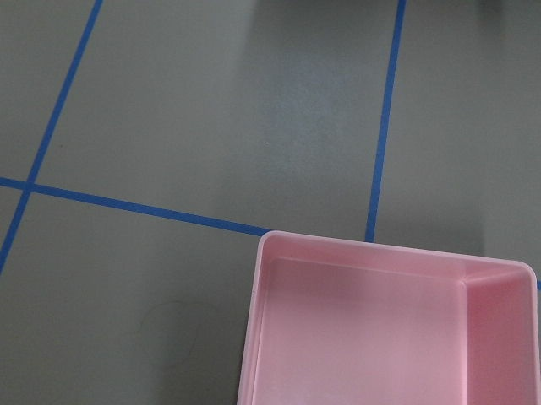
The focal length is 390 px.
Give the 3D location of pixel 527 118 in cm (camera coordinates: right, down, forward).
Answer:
(32.5, -10.5, 49.3)

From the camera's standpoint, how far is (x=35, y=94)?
1.614ft

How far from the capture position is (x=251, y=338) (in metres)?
0.34

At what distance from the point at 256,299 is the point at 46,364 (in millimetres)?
254

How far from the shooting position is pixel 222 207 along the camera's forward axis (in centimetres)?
45.8

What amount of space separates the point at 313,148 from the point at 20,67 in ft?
1.28

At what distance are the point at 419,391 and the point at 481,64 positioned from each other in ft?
1.35

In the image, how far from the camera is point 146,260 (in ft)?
1.45

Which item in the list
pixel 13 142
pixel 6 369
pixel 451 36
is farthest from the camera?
pixel 451 36

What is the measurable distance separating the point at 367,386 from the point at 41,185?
1.419 ft

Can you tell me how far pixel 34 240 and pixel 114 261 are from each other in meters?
0.10

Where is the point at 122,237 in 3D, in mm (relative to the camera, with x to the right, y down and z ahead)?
(-170, 42, 448)

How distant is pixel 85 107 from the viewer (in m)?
0.49

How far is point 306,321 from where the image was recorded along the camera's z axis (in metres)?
0.43

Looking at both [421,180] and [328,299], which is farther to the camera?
[421,180]

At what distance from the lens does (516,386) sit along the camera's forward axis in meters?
0.34

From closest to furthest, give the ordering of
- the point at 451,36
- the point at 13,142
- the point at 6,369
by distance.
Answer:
the point at 6,369, the point at 13,142, the point at 451,36

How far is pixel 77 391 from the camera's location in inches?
16.05

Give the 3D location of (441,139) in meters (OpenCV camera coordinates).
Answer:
(0.211, -0.077, 0.484)

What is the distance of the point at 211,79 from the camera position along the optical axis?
0.50 meters

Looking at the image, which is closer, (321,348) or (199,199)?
(321,348)

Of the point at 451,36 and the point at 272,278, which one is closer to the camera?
the point at 272,278

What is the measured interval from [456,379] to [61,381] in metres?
0.42
